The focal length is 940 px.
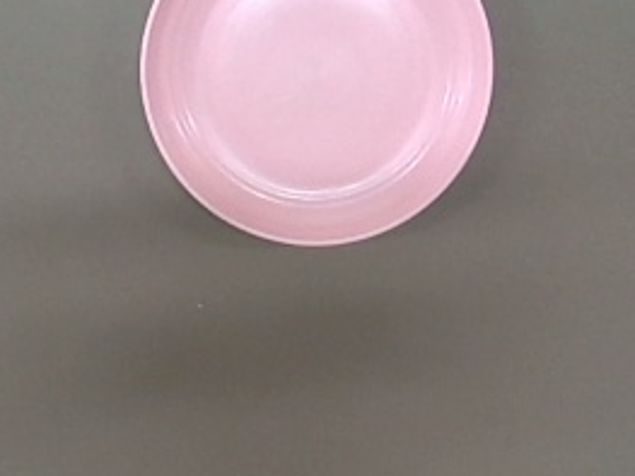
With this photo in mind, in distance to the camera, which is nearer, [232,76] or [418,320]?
[232,76]

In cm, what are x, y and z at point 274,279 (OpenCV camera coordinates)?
(-2.7, 2.5, 57.4)

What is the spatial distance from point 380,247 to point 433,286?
4.1 centimetres

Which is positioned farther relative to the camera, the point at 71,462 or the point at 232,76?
the point at 71,462

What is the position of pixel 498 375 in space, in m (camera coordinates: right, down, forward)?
(0.113, 0.086, 0.597)

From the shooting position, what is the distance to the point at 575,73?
1.812ft

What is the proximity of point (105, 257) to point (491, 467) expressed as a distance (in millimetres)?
280

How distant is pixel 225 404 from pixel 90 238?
135 millimetres

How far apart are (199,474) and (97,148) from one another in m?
0.218

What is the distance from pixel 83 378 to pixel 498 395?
10.27 inches

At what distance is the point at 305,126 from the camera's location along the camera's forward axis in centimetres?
54.6

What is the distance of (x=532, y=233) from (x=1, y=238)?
1.055 feet

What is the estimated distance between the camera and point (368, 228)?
21.41 inches

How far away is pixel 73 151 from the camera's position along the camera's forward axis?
0.547 m

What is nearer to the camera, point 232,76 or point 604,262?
point 232,76

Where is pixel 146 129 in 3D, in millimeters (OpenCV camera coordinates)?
(-102, -64, 547)

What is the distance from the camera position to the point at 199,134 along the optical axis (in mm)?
537

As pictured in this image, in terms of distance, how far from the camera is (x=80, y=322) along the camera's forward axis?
0.574 m

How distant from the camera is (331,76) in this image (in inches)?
21.29

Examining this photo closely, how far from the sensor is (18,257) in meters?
0.561

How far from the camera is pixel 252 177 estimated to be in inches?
21.50
